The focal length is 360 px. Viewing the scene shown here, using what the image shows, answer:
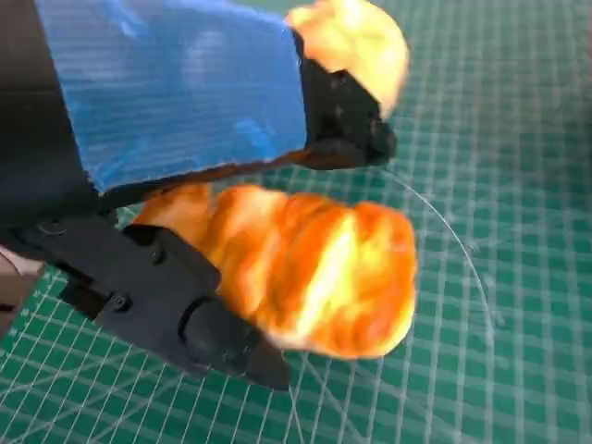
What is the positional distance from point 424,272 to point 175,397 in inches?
4.59

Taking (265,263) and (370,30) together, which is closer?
(265,263)

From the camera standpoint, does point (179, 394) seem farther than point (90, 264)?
Yes

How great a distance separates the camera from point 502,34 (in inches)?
8.61

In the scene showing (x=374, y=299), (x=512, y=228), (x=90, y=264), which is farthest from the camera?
(x=512, y=228)

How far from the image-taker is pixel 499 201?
0.167 m

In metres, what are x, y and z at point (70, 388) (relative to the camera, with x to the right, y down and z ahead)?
(-0.098, 0.071, 0.157)

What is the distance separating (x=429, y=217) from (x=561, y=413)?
0.284 ft

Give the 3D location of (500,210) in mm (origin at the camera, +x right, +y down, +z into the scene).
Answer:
(94, -6, 164)

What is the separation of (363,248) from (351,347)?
33mm

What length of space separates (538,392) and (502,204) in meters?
0.079

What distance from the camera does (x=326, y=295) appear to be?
4.69 inches

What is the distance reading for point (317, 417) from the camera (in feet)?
0.446

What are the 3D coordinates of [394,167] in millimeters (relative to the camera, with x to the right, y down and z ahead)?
(51, -29, 184)

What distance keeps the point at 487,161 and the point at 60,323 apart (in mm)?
222

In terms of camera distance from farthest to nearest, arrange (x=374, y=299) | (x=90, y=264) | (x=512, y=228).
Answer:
(x=512, y=228) > (x=374, y=299) > (x=90, y=264)

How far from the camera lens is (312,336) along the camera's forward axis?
11.9 cm

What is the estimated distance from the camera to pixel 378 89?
6.71 inches

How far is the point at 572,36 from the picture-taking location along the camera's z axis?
209 millimetres

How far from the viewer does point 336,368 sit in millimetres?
143

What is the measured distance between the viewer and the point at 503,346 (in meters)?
0.137

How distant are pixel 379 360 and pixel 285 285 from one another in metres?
0.055

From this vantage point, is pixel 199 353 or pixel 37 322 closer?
pixel 199 353
